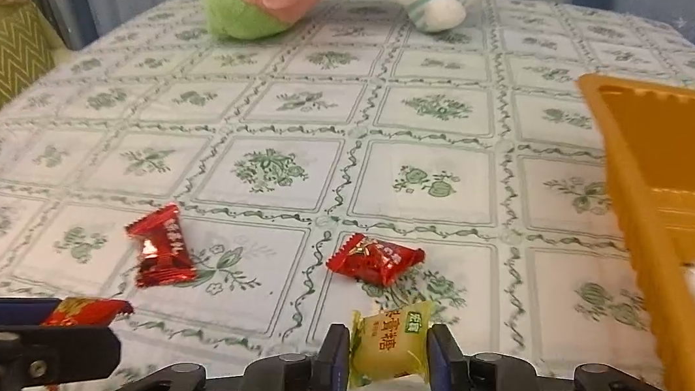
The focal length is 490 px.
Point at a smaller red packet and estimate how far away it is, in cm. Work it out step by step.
Location: (365, 258)
Edges: (369, 282), (380, 240)
Span in pixels = √((380 - 369)² + (282 - 240)²) = 43 px
True span ≈ 2.1 cm
Distance from the camera = focal length × true span / span in pixels = 490 × 2.1 / 43 = 23.9 cm
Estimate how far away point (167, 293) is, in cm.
23.1
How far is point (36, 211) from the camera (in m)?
0.280
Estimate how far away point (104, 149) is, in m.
0.335
